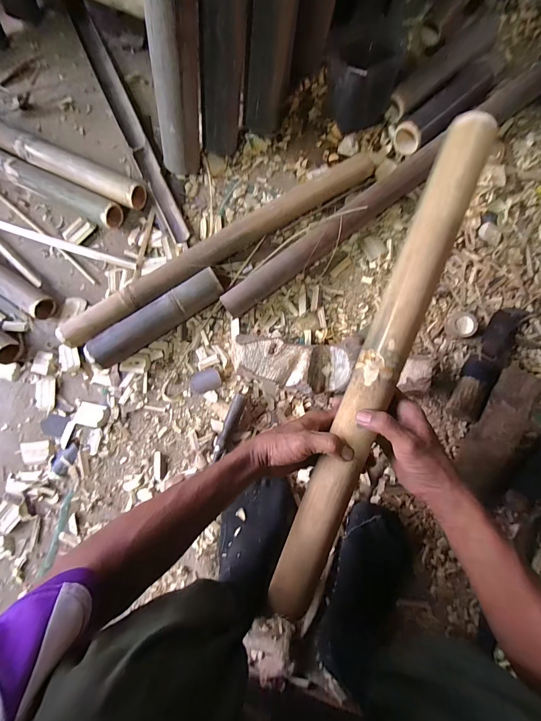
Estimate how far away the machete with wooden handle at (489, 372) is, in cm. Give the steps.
Endpoints: (516, 309), (456, 418)
Physical span ~ 21.7 cm
Span in pixels = sqrt((516 - 456)**2 + (418 - 309)**2) = 124 px
Focal length ~ 310 px
Distance from the camera = focal length * physical span / span in pixels = 310 * 21.7 / 124 = 54.2 cm
